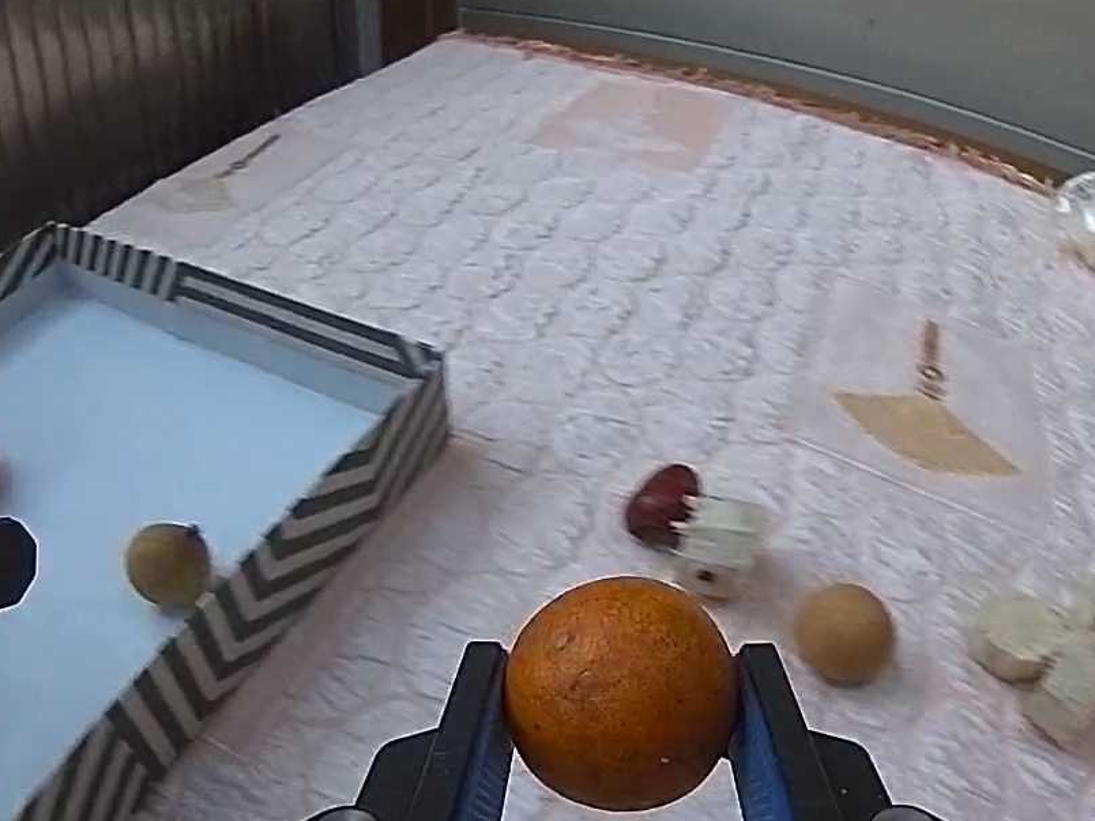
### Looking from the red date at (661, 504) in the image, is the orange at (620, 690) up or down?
down

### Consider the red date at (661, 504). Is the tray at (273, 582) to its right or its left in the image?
left

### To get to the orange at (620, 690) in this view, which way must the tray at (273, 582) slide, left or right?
right

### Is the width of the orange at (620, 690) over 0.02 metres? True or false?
true

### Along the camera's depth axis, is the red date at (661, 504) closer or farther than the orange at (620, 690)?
farther

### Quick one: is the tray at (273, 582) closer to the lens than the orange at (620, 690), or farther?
farther

